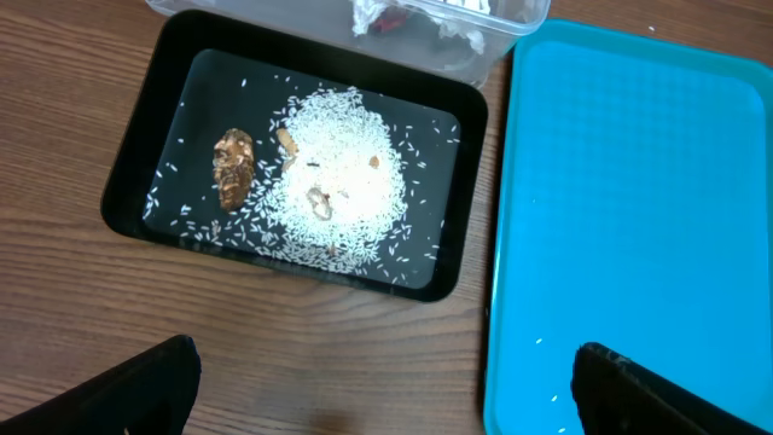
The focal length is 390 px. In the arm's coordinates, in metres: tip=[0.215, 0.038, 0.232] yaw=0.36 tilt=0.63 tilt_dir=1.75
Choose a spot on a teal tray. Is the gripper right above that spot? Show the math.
Teal tray: at (632, 267)
Where the gripper would land: (347, 305)
Gap right in the picture: about 0.266 m
Gap up in the picture: about 0.036 m
Picture right, in the arm's axes = (cos(yaw), sin(yaw)) = (cos(0.36), sin(0.36)) = (0.936, 0.352)
Picture up, in the arm's axes = (-sin(yaw), cos(yaw)) = (-0.352, 0.936)
Move = gap right * picture right + gap up * picture up = 0.266 * (0.936, 0.352) + 0.036 * (-0.352, 0.936) = (0.236, 0.127) m
Goal = tip + move = (0.215, 0.038) + (0.236, 0.127) = (0.451, 0.165) m
Distance to move = sqrt(0.236^2 + 0.127^2) = 0.268 m
Lined up (within 0.02 m)? 0.268 >= 0.02, so no
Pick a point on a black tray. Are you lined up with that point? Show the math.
Black tray: at (210, 47)
Where the gripper would land: (347, 305)
Gap right in the picture: about -0.126 m
Gap up in the picture: about 0.218 m
Picture right, in the arm's axes = (cos(yaw), sin(yaw)) = (cos(0.36), sin(0.36)) = (0.936, 0.352)
Picture up, in the arm's axes = (-sin(yaw), cos(yaw)) = (-0.352, 0.936)
Move = gap right * picture right + gap up * picture up = -0.126 * (0.936, 0.352) + 0.218 * (-0.352, 0.936) = (-0.195, 0.160) m
Goal = tip + move = (0.215, 0.038) + (-0.195, 0.160) = (0.020, 0.198) m
Distance to move = sqrt((-0.195)^2 + 0.160^2) = 0.252 m
Lined up (within 0.02 m)? 0.252 >= 0.02, so no
